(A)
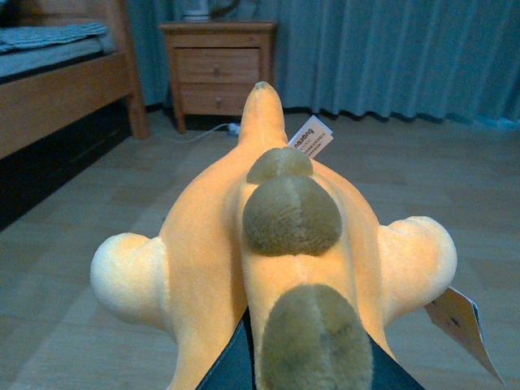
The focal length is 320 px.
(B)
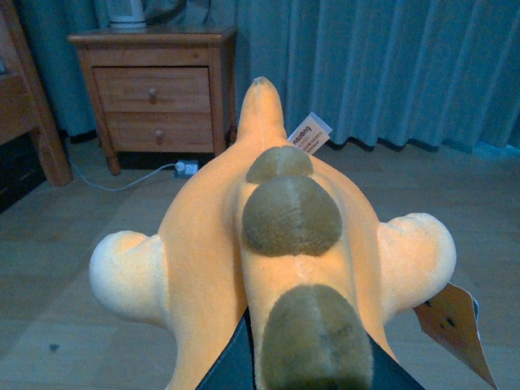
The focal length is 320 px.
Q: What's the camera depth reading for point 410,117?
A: I'd estimate 1348 millimetres.
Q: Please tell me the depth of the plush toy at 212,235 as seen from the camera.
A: That's 127 millimetres.
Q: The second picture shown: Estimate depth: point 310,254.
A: Point 310,254 sits about 72 millimetres away.
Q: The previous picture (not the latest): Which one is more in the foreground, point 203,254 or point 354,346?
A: Point 354,346.
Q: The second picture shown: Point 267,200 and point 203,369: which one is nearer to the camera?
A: That would be point 267,200.
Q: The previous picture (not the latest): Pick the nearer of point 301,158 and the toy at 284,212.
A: The toy at 284,212 is nearer.
